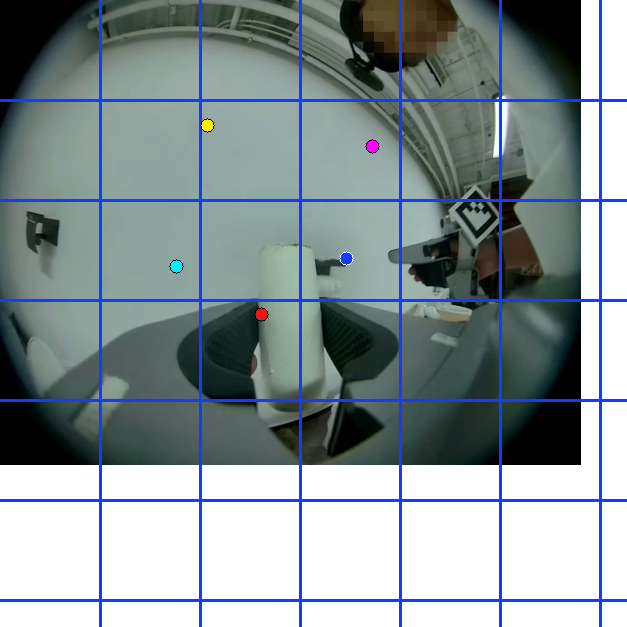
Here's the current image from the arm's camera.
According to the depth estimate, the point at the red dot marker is 80 mm from the camera.
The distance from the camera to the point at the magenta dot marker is 855 mm.
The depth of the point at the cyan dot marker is 322 mm.
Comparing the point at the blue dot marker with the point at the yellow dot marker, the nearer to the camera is the point at the yellow dot marker.
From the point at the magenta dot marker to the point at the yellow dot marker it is 1071 mm.
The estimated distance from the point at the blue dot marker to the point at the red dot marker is 583 mm.
